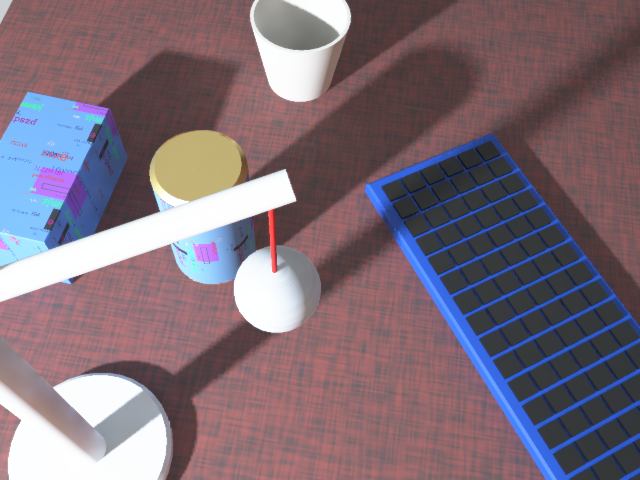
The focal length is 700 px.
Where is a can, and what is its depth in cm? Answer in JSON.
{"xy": [196, 177], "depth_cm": 46.6}
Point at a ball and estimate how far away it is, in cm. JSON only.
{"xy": [277, 290], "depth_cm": 32.4}
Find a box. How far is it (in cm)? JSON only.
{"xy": [55, 174], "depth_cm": 52.6}
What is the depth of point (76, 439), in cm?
42.7
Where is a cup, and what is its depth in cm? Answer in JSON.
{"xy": [300, 33], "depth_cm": 66.3}
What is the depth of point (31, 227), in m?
0.503
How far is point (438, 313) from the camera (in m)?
0.557
